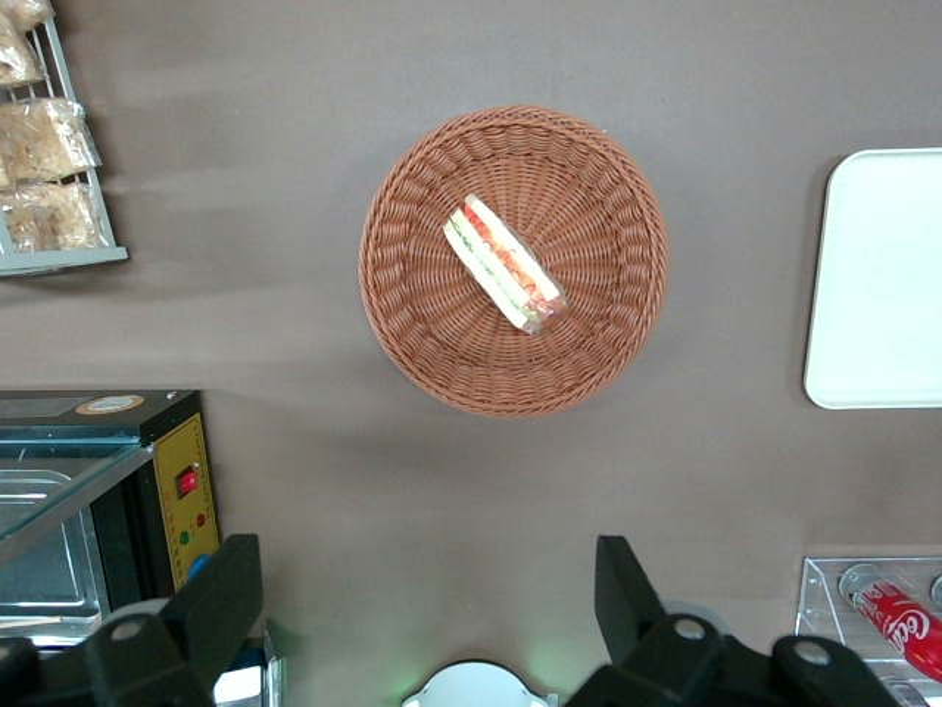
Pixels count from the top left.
**How far does the basket at 414,326 sit to either side of the jaws, in inches?**
1.9 in to the left

